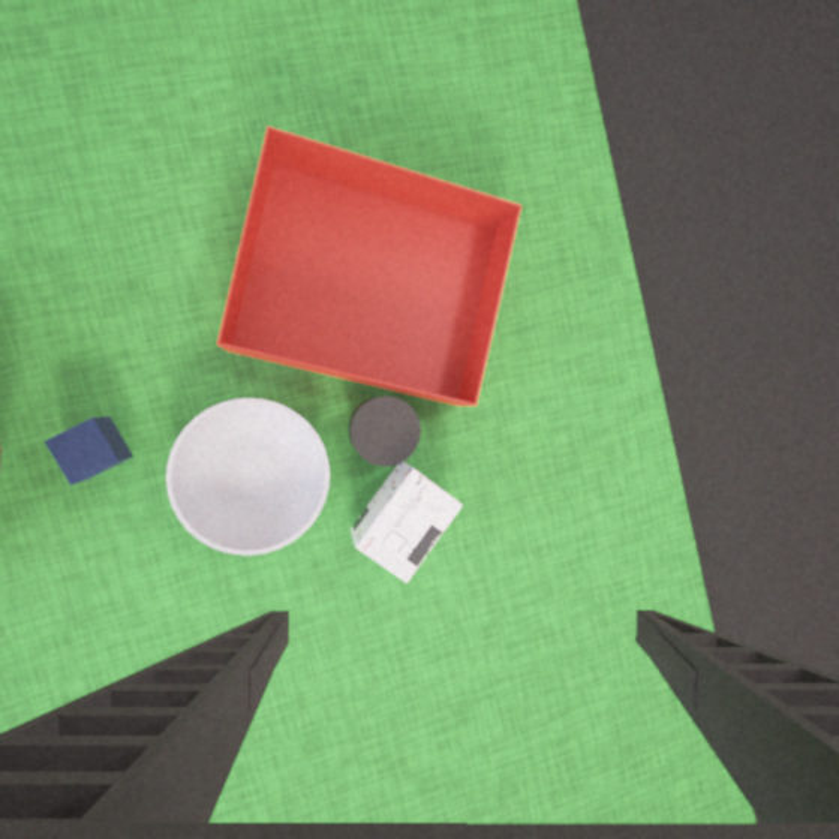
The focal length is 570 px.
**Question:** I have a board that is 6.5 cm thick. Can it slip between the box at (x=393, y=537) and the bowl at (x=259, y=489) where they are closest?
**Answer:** No.

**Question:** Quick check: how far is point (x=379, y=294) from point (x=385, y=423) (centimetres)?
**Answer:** 10.2 cm.

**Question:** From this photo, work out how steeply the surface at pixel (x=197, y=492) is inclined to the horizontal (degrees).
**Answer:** 47°.

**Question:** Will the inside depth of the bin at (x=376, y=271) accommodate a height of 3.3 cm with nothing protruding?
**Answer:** Yes.

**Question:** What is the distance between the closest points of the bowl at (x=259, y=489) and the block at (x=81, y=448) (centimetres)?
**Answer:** 3.0 cm.

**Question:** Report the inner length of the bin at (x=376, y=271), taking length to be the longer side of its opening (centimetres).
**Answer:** 17.2 cm.

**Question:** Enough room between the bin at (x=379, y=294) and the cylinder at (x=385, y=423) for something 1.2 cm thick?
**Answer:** No.

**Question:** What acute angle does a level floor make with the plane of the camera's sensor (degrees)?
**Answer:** 11°.

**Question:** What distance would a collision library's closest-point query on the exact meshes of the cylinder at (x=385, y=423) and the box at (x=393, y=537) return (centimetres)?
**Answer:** 0.4 cm.

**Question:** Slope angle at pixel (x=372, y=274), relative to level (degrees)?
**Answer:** 0°.

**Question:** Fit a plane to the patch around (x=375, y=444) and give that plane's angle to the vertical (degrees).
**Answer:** 90°.

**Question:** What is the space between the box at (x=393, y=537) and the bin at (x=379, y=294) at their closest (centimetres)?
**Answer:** 5.1 cm.

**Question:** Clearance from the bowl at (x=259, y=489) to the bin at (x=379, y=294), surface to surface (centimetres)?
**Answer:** 2.8 cm.

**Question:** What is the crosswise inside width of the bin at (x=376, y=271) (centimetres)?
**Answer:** 14.0 cm.

